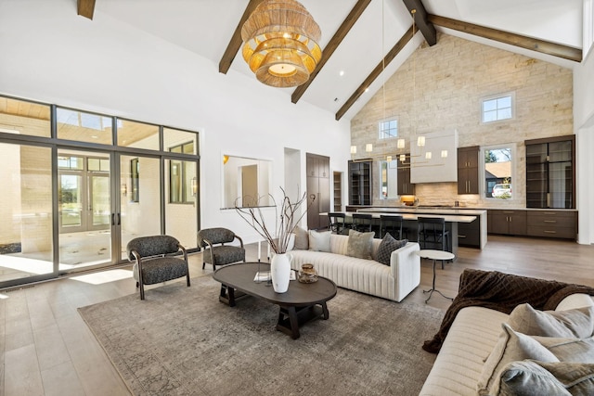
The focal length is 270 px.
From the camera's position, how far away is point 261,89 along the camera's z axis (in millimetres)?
7926

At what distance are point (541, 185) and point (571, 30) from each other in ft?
12.8

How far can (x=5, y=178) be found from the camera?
13.4 ft

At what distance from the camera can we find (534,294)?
7.04 ft

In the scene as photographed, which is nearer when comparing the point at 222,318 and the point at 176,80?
the point at 222,318

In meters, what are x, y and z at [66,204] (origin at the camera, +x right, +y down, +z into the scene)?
(-4.03, 0.11, 4.67)

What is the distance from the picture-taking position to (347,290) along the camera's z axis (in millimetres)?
3773

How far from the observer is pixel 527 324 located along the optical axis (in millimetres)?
1261

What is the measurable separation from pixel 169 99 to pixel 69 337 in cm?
481

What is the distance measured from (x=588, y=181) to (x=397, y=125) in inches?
219

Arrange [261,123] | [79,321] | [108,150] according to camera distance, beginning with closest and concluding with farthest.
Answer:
[79,321], [108,150], [261,123]

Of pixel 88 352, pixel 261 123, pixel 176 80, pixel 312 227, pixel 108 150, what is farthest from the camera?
pixel 312 227

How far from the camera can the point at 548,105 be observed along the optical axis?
7.49 meters

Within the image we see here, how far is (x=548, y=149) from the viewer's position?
747 cm

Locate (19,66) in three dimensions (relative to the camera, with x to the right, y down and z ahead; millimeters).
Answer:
(-4262, -2021, 4094)

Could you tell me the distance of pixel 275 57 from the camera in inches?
126

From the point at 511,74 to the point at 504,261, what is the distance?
20.3 ft

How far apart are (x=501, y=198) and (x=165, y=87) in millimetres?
9835

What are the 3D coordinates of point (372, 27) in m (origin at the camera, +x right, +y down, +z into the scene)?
(2.19, -4.94, 7.72)

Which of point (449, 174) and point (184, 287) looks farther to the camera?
point (449, 174)

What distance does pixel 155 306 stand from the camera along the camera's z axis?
3348 mm

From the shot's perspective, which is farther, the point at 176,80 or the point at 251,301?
the point at 176,80

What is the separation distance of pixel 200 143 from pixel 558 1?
835cm
